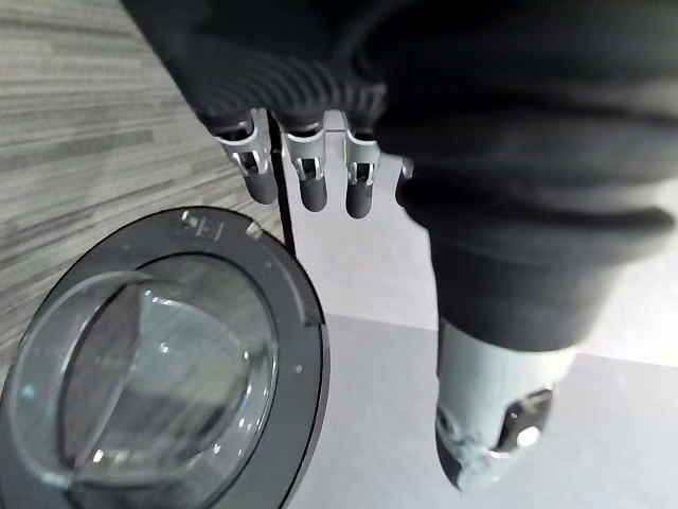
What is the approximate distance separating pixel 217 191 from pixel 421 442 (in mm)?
1059

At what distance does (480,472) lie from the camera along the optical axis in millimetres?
92

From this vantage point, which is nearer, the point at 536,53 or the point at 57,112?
the point at 536,53

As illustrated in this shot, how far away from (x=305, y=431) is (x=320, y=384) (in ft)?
0.14

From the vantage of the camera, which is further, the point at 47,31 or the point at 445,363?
the point at 47,31

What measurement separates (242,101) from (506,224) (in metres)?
0.06

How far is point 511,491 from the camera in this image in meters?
0.89

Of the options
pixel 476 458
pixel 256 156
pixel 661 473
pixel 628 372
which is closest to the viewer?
pixel 476 458

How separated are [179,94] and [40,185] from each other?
446mm

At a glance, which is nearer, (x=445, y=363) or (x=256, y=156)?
(x=445, y=363)

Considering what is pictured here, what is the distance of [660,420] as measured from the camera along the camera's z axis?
105.5cm

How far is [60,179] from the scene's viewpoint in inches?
25.51

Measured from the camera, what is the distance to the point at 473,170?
0.158 ft

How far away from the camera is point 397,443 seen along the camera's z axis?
102.3 centimetres

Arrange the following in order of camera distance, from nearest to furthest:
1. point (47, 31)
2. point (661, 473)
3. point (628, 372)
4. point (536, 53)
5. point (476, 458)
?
point (536, 53), point (476, 458), point (47, 31), point (661, 473), point (628, 372)

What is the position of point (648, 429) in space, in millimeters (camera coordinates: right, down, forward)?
(980, 534, 1028)

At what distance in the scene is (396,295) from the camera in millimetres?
1436

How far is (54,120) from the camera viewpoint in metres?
0.62

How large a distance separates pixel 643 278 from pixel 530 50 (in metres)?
1.41

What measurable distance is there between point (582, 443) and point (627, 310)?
489 millimetres

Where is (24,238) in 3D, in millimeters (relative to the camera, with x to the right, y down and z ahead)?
(-608, -52, 600)

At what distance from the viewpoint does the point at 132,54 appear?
759 mm

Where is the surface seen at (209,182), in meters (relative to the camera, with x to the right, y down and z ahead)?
(-0.447, -0.266, 1.039)
